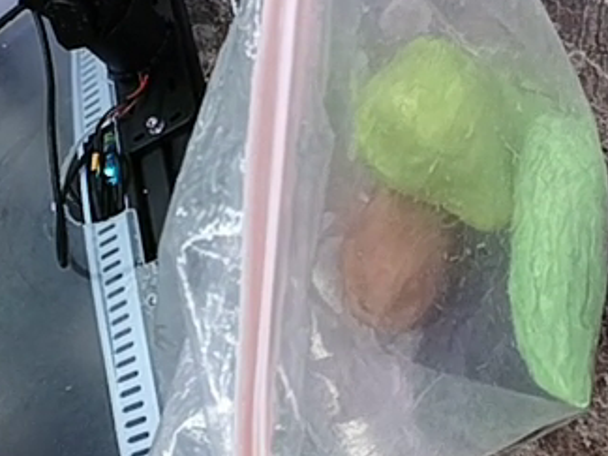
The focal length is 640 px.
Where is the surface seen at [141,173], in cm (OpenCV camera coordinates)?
(-12.5, -4.2, 48.4)

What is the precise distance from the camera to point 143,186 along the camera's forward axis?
480 mm

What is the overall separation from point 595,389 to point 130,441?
28.9 cm

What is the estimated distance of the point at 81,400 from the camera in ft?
1.412

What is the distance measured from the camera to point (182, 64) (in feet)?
1.642

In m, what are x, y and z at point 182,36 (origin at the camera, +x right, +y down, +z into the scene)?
(-0.100, -0.161, 0.516)

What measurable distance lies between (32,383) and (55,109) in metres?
0.256

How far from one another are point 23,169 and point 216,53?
0.697 feet

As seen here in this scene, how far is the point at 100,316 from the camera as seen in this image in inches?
17.73

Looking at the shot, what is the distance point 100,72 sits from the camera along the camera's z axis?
1.810 ft

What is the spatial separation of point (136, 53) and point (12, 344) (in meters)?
0.257

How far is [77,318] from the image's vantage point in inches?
18.02

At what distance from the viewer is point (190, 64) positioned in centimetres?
50.0

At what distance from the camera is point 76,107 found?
54.9 cm

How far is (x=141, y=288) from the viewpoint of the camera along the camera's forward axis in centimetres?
44.3

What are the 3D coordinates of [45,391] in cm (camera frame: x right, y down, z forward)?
(-19.3, 12.5, 44.8)
